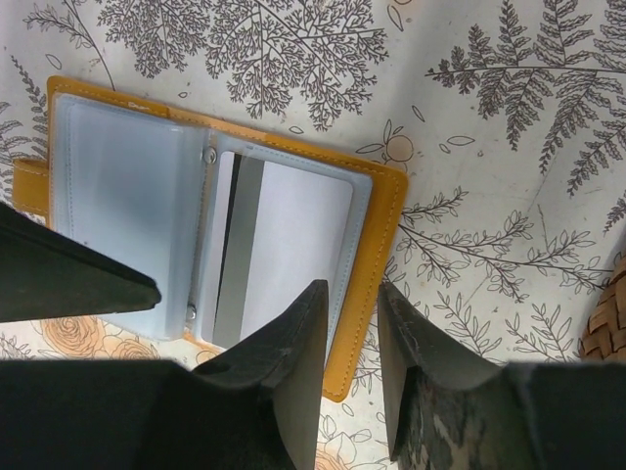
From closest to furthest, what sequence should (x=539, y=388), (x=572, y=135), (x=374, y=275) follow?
(x=539, y=388), (x=572, y=135), (x=374, y=275)

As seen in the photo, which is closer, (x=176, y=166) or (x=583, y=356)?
(x=583, y=356)

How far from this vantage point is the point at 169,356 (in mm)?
216

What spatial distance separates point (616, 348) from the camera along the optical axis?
0.394ft

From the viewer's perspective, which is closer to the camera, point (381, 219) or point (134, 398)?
point (134, 398)

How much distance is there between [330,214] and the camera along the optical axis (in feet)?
0.534

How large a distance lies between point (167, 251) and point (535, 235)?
14.6 centimetres

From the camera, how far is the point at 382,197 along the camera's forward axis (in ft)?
0.519

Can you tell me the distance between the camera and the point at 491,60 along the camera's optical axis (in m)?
0.138

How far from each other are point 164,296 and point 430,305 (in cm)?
11.3

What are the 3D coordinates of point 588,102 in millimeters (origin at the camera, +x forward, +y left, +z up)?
(131, -91, 44)

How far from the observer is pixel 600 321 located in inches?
5.24

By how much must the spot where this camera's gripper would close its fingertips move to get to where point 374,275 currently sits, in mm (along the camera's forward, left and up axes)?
(18, -11, 4)

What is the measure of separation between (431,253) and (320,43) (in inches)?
3.47

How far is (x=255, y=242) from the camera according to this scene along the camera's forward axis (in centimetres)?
17.2

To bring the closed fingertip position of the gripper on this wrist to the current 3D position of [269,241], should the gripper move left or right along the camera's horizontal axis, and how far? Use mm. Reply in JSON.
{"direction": "left", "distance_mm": 31}

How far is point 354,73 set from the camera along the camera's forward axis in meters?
0.153

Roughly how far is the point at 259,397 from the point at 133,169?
151mm

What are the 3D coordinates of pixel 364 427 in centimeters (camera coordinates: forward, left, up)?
(19.0, -2.4, -8.8)

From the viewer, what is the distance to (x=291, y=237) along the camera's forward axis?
16.8 cm

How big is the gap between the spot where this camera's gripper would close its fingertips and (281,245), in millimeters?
37

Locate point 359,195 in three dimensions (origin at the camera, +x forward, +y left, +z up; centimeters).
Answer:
(15.9, -1.8, 1.5)

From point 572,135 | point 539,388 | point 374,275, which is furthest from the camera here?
point 374,275

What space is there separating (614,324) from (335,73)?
0.127 metres

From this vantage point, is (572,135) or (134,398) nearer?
(134,398)

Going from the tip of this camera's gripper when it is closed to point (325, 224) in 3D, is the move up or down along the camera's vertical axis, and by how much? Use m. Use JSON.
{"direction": "up", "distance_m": 0.024}

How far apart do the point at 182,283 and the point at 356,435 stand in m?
0.104
